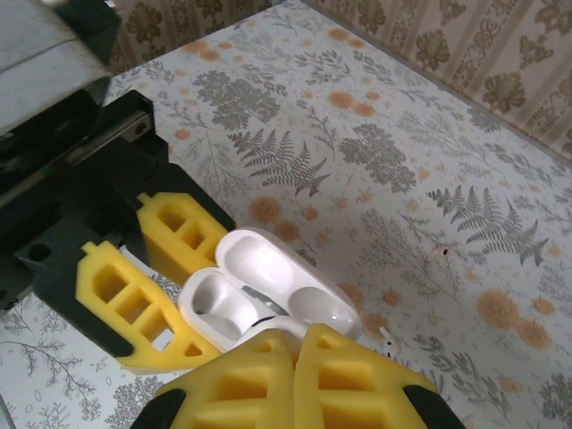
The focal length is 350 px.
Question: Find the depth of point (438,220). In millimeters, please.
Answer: 447

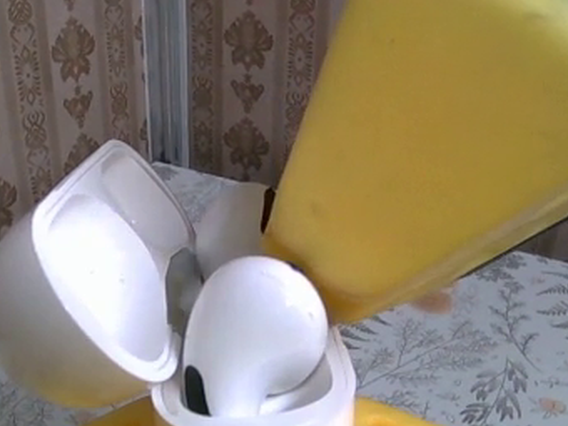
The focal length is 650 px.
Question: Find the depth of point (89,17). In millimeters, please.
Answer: 727

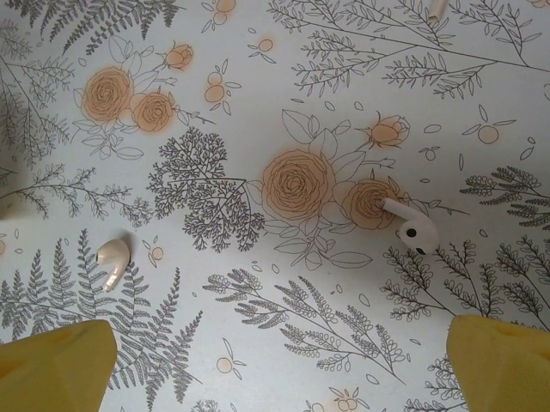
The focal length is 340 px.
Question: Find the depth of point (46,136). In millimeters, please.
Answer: 234

